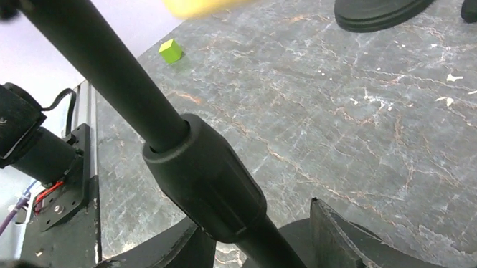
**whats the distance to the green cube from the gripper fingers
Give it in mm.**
426 millimeters.

